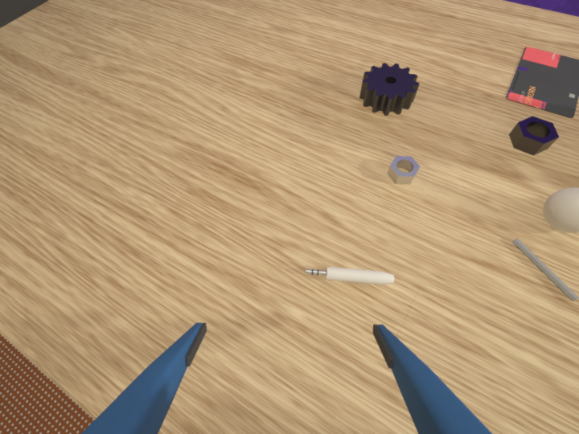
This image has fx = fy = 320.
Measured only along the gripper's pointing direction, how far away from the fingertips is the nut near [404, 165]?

3.8 inches

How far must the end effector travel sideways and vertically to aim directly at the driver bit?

6.3 inches right, then 0.7 inches up

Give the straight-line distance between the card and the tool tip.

12.6 inches

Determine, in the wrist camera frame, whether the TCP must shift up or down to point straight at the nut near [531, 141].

up

